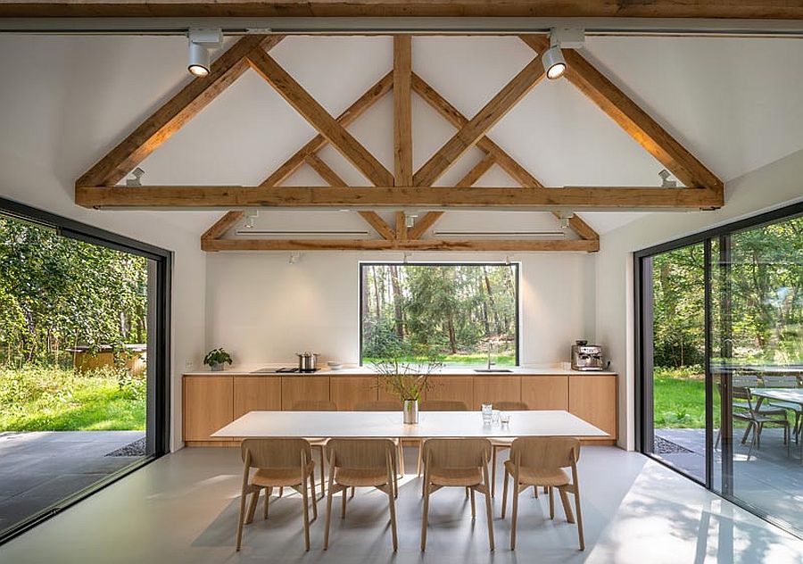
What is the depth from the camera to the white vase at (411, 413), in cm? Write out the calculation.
Edge pixels: (411, 399), (411, 425)
True span parallel to the image plane: about 19.9 cm
Span in the image = 425 - 399 = 26 px
Focal length: about 540 px
Distance from the camera = focal length * true span / span in the image = 540 * 19.9 / 26 = 413.3 cm
